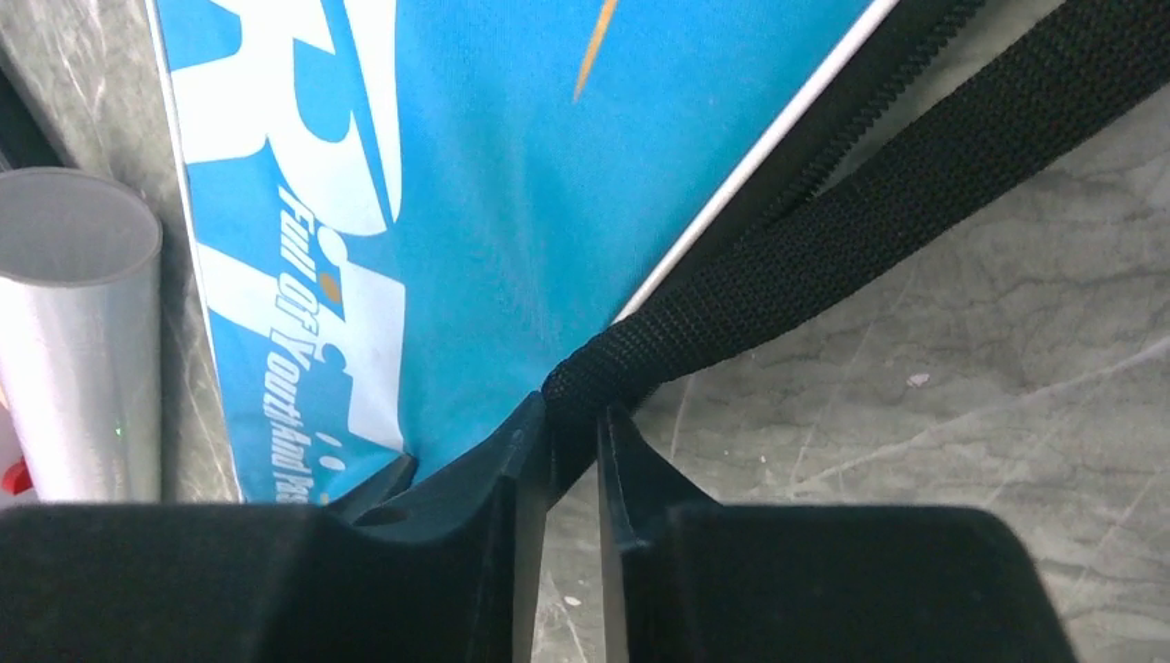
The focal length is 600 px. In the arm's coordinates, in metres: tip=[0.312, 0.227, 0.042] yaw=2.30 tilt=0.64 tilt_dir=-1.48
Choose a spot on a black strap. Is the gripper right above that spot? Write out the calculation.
Black strap: pixel (829, 221)
Going straight down, the gripper lands at: (579, 397)
Gap right in the picture ≈ 0.048 m
Gap up in the picture ≈ 0.049 m
Picture right, in the arm's axes = (cos(yaw), sin(yaw)) = (cos(2.30), sin(2.30)) = (-0.666, 0.746)
Picture up, in the arm's axes = (-sin(yaw), cos(yaw)) = (-0.746, -0.666)
Move = gap right × picture right + gap up × picture up = 0.048 × (-0.666, 0.746) + 0.049 × (-0.746, -0.666) = (-0.069, 0.003) m
Goal = tip + move = (0.312, 0.227) + (-0.069, 0.003) = (0.243, 0.230) m
Length of the move = √((-0.069)² + 0.003²) = 0.069 m
Lined up (within 0.02 m)? 0.069 ≥ 0.02, so no
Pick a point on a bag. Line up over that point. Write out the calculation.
Bag: pixel (524, 167)
Going straight down, the gripper lands at: (579, 397)
Gap right in the picture ≈ -0.028 m
Gap up in the picture ≈ 0.050 m
Picture right, in the arm's axes = (cos(yaw), sin(yaw)) = (cos(2.30), sin(2.30)) = (-0.666, 0.746)
Picture up, in the arm's axes = (-sin(yaw), cos(yaw)) = (-0.746, -0.666)
Move = gap right × picture right + gap up × picture up = -0.028 × (-0.666, 0.746) + 0.050 × (-0.746, -0.666) = (-0.019, -0.054) m
Goal = tip + move = (0.312, 0.227) + (-0.019, -0.054) = (0.293, 0.173) m
Length of the move = √((-0.019)² + (-0.054)²) = 0.057 m
Already lined up (within 0.02 m)? 0.057 ≥ 0.02, so no
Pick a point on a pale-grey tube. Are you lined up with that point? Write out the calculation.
Pale-grey tube: pixel (69, 332)
Going straight down, the gripper lands at: (579, 397)
Gap right in the picture ≈ -0.247 m
Gap up in the picture ≈ -0.038 m, after correcting for the viewing angle (in raw pixels, the point is above the landing spot)
Picture right, in the arm's axes = (cos(yaw), sin(yaw)) = (cos(2.30), sin(2.30)) = (-0.666, 0.746)
Picture up, in the arm's axes = (-sin(yaw), cos(yaw)) = (-0.746, -0.666)
Move = gap right × picture right + gap up × picture up = -0.247 × (-0.666, 0.746) + (-0.038) × (-0.746, -0.666) = (0.193, -0.159) m
Goal = tip + move = (0.312, 0.227) + (0.193, -0.159) = (0.505, 0.068) m
Length of the move = √(0.193² + (-0.159)²) = 0.250 m
Lined up (within 0.02 m)? 0.250 ≥ 0.02, so no
